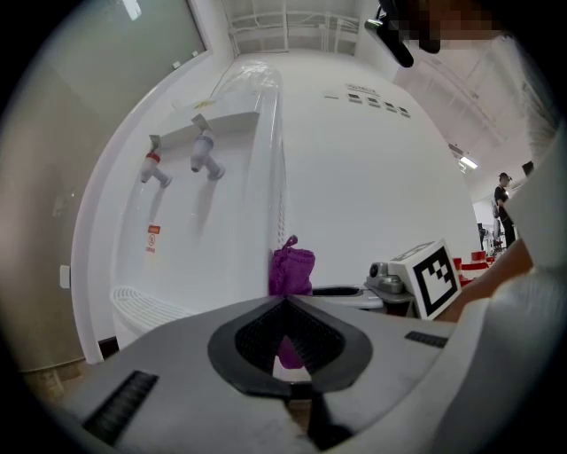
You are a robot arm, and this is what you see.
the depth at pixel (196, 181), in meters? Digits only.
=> 0.186
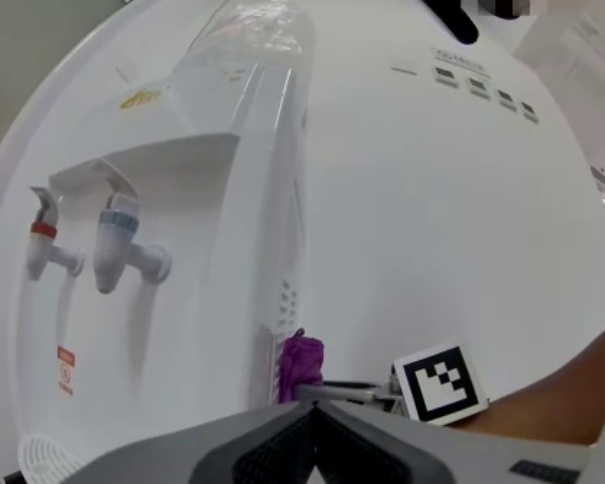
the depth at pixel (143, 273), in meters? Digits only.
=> 0.155
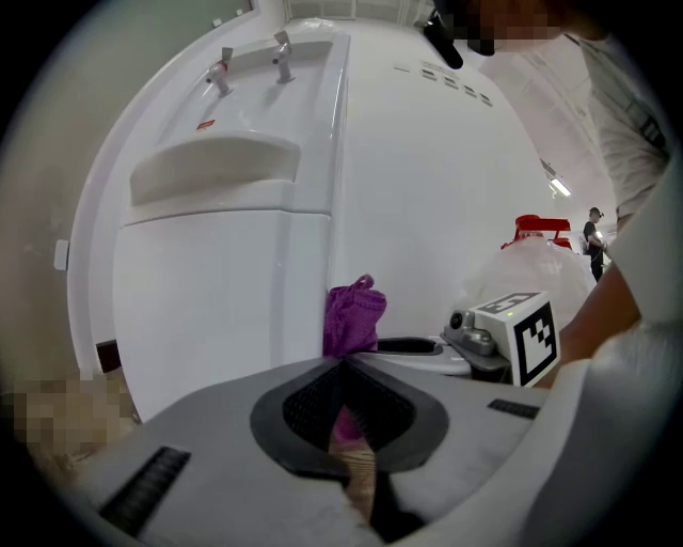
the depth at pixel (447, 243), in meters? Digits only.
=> 0.405
